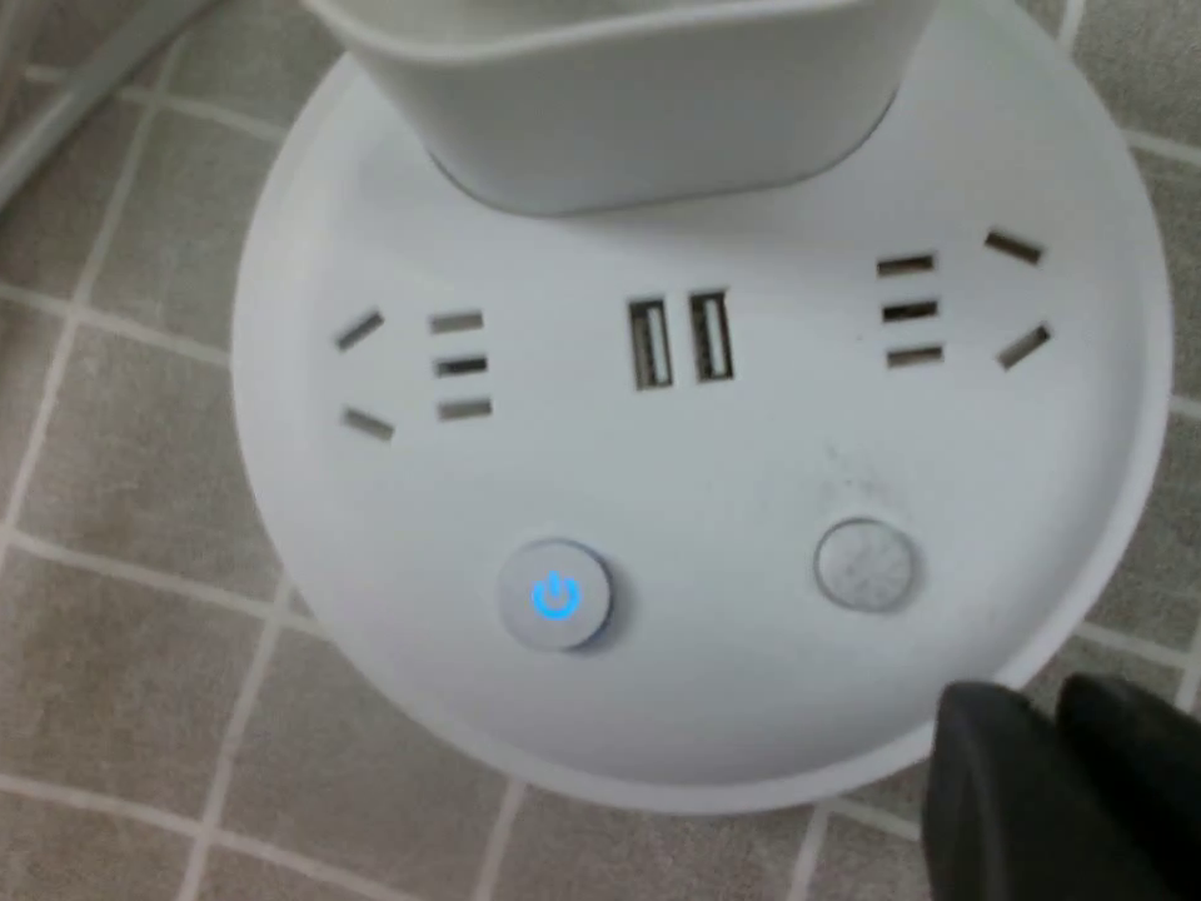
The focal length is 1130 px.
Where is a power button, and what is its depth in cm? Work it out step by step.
Location: (552, 573)
Edge pixels: (499, 595), (609, 595)
Size in pixels = 609 - 499 = 110 px
Actual size ~ 1.5 cm
Distance from the camera = focal length * actual size / size in pixels = 1130 * 1.5 / 110 = 15.4 cm
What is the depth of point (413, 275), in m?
0.16
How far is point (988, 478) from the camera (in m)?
0.15
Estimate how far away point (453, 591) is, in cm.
16.0
